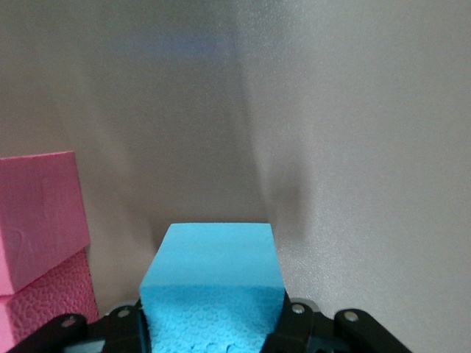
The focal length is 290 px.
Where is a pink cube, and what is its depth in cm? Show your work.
Location: (43, 222)
Edges: (44, 154), (44, 273)
Apparent size = 273 − 154 = 119 px
Actual size ≈ 6.0 cm
Depth = focal length × actual size ÷ apparent size = 290 × 6.0 ÷ 119 = 14.6 cm
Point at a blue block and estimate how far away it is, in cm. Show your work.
Location: (213, 287)
Edges: (140, 288), (284, 288)
Apparent size = 284 − 140 = 144 px
Actual size ≈ 5.7 cm
Depth = focal length × actual size ÷ apparent size = 290 × 5.7 ÷ 144 = 11.5 cm
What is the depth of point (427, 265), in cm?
17.2
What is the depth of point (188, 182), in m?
0.172
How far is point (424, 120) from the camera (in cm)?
15.9
